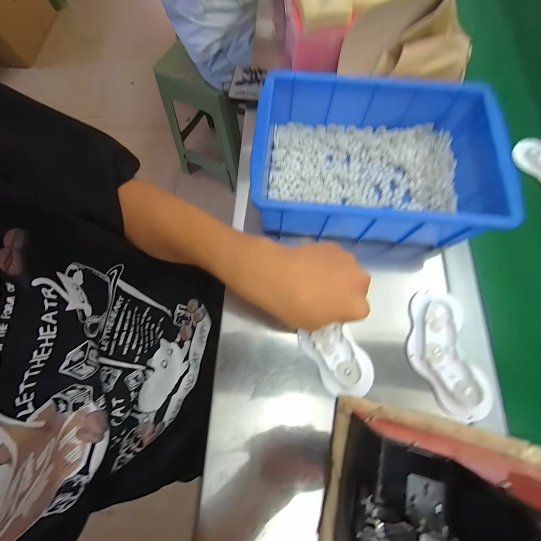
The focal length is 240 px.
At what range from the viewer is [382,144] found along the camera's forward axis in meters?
0.368

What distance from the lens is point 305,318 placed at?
0.212 meters

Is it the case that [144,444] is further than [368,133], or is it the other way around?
[368,133]

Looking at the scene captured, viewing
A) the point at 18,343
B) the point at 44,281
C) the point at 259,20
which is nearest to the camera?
the point at 18,343

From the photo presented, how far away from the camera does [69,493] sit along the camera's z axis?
23.1 cm

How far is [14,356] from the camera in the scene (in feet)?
0.560

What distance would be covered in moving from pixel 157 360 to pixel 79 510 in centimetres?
16.1

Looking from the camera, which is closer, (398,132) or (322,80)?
(322,80)

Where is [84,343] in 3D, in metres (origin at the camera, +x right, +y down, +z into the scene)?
(-0.172, 0.068, 0.219)

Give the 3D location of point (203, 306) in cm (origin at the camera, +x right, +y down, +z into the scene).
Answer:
(-10.0, 5.3, 35.3)

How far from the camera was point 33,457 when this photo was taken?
0.189 metres

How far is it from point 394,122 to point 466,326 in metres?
0.308

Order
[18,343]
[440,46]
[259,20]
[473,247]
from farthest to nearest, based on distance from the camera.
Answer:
[259,20] → [473,247] → [440,46] → [18,343]

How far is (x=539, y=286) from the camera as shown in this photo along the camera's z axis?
467 mm

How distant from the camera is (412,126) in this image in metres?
0.362

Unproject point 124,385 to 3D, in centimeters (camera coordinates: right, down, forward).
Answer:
(-16.8, 13.3, 27.2)

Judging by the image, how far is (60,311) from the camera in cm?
20.0

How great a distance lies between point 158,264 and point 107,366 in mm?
143

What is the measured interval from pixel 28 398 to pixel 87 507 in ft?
0.602

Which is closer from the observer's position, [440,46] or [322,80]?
[322,80]

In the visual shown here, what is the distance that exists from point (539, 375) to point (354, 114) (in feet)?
1.895

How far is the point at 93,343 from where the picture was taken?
0.753ft

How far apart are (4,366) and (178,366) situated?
17.6 cm
